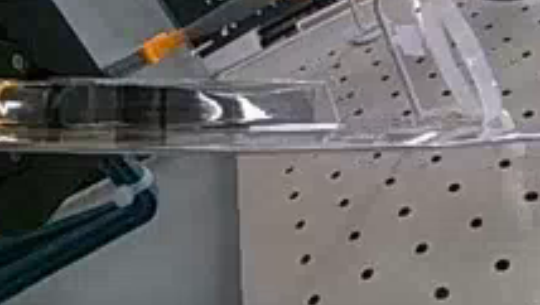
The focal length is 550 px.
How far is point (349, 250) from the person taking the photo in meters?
0.282

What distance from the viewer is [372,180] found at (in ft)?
1.039

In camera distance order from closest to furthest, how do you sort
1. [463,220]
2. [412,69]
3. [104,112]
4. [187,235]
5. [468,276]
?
[104,112], [468,276], [463,220], [412,69], [187,235]

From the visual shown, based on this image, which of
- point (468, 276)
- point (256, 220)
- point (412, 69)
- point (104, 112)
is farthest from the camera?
point (412, 69)

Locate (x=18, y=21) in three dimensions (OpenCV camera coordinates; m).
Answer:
(-0.049, -0.026, 0.113)

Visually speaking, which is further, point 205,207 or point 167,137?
point 205,207

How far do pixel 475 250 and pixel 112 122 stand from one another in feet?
0.633

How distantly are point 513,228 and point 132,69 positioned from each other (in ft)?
1.117

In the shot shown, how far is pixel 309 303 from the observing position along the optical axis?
27.1 cm

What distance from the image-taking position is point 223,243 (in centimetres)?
39.3

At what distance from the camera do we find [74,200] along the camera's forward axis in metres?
0.553

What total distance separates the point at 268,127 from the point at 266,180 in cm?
27.3

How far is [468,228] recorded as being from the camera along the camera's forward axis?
25.3 centimetres

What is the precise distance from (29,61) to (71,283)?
0.380m

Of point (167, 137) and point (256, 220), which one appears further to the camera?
point (256, 220)

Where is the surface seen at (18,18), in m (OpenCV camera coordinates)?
(-0.049, -0.027, 0.113)

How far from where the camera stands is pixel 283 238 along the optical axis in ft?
1.042

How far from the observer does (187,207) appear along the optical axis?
0.453 m

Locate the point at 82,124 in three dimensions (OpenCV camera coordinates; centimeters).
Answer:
(-3.2, -0.5, 9.9)

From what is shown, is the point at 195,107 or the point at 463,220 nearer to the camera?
the point at 195,107

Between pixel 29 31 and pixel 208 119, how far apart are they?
0.146 ft

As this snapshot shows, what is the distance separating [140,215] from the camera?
0.249m
